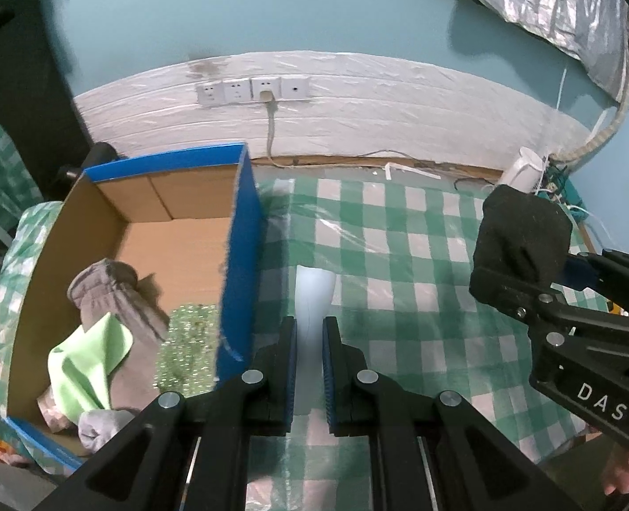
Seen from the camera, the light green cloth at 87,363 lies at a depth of 6.2 in.
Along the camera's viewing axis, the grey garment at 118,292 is 8.5 in out.
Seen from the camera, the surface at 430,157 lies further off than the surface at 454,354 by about 25.6 in.
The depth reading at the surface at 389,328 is 10.6 in.
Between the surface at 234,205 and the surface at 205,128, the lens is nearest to the surface at 234,205.
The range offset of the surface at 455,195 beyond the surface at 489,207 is 9.3 in.
